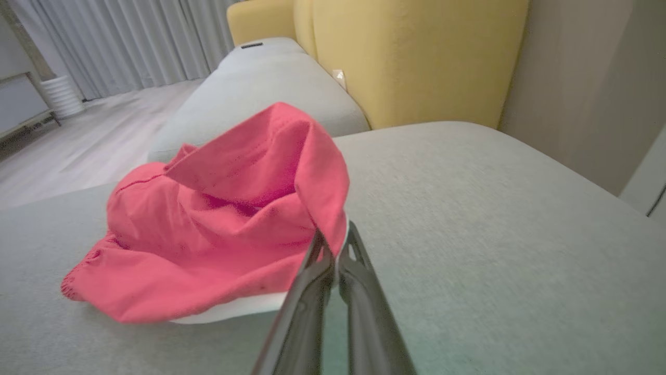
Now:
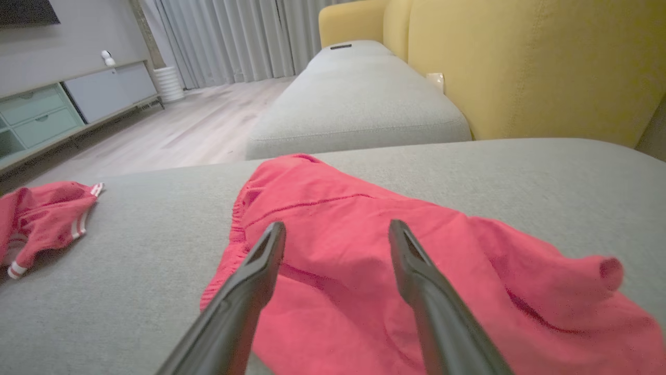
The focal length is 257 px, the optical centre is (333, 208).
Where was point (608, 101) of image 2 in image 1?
[467, 86]
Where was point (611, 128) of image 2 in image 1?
[474, 109]
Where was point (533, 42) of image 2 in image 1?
[398, 41]
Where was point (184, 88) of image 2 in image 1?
[83, 100]
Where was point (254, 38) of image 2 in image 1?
[159, 39]
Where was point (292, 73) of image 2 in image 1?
[207, 74]
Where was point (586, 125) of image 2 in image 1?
[454, 109]
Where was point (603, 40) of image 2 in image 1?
[454, 35]
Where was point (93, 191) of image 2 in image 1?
out of view
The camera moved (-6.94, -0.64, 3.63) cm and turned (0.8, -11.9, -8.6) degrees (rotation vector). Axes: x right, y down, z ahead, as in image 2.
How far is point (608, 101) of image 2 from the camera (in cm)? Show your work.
Match in image 1: (467, 86)
Lens distortion: too large to triangulate
Depth by eye ≈ 44.6 cm
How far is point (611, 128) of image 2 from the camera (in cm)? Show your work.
Match in image 1: (474, 109)
Lens distortion: too large to triangulate
Depth by eye ≈ 47.6 cm
